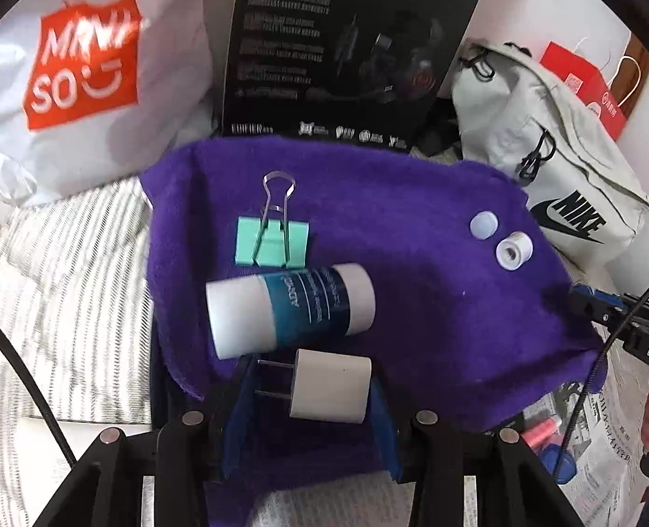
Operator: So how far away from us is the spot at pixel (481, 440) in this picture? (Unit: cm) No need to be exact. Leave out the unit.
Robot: 7
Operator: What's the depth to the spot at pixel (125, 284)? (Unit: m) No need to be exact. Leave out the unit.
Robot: 0.14
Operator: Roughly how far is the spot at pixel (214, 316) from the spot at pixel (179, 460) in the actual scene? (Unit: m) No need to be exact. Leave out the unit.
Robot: 0.07
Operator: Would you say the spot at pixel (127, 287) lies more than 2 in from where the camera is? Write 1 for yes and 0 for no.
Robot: 1
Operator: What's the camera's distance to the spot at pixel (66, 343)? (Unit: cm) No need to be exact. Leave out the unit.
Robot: 11
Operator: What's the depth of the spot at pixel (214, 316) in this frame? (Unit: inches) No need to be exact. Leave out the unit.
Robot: 4
